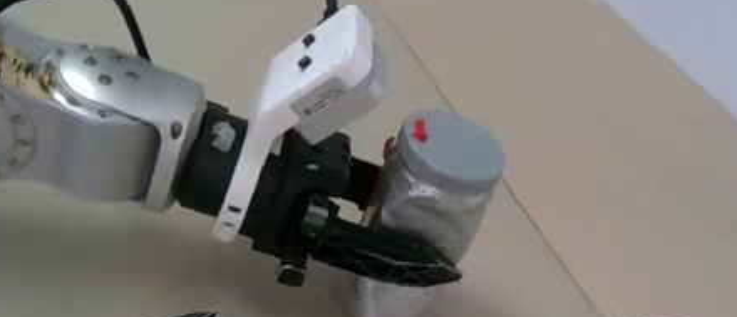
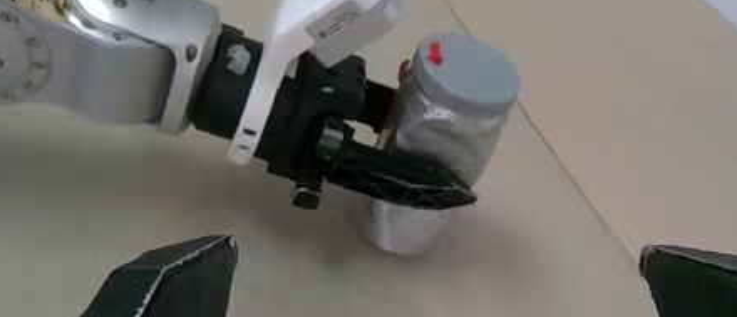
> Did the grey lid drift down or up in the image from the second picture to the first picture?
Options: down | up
down
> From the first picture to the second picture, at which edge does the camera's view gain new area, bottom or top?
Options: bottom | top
bottom
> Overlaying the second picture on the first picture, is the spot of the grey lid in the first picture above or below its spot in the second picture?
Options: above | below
below
